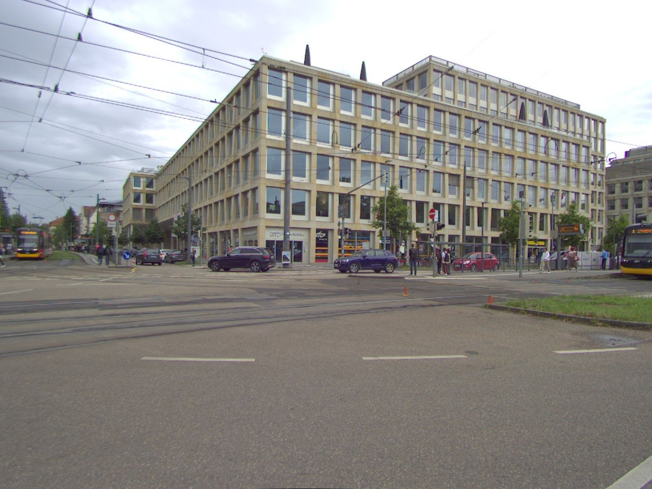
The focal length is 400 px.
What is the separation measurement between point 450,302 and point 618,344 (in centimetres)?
498

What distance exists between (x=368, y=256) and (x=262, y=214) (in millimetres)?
15161

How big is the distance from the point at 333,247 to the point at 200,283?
90.4 feet

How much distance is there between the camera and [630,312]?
856cm

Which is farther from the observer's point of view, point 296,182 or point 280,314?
point 296,182

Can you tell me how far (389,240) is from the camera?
38550 millimetres

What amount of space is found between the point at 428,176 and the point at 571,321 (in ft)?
140

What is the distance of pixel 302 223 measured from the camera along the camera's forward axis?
40457 mm

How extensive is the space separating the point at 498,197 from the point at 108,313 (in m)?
56.5

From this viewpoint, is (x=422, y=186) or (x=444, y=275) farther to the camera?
(x=422, y=186)

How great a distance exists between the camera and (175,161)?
248 feet

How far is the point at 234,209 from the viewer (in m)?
45.2

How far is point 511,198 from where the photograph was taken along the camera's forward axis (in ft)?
159

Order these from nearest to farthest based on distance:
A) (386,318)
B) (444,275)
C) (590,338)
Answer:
(590,338) < (386,318) < (444,275)

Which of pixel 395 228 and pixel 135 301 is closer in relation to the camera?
pixel 135 301

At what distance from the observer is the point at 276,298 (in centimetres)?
1150

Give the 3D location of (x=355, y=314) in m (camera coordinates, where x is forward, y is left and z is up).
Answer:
(8.72, -0.62, -1.46)

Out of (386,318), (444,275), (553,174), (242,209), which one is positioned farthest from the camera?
(553,174)

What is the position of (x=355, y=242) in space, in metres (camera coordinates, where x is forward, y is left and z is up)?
(44.32, -3.26, 0.24)

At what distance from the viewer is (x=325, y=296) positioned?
39.2 ft

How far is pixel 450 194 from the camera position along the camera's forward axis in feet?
171

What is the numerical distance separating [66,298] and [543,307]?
12.2 metres

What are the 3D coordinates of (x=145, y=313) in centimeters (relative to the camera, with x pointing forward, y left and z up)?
(844, 389, -143)
